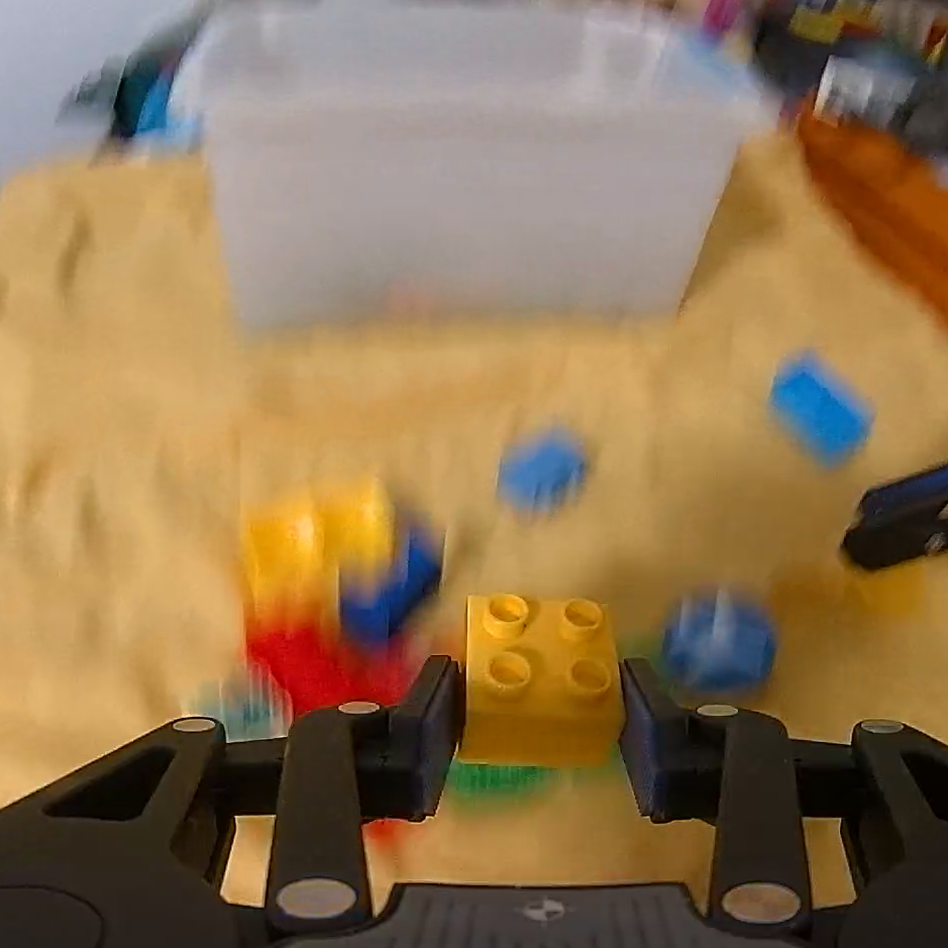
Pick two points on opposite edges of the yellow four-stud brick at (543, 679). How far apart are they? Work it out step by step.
Physical size ~ 3.2 cm
Endpoints: (538, 768), (548, 599)
Size in the image = sqrt((548 - 538)**2 + (768 - 599)**2) = 169 px
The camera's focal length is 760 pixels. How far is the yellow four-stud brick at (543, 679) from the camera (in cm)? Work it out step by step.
Distance = focal length * physical size / size in the image = 760 * 3.2 / 169 = 14.4 cm
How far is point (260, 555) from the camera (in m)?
0.225
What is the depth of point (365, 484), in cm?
27.4
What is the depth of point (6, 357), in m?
0.286
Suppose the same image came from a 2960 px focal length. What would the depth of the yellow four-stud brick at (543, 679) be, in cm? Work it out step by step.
Distance = focal length * physical size / size in the image = 2960 * 3.2 / 169 = 56.0 cm
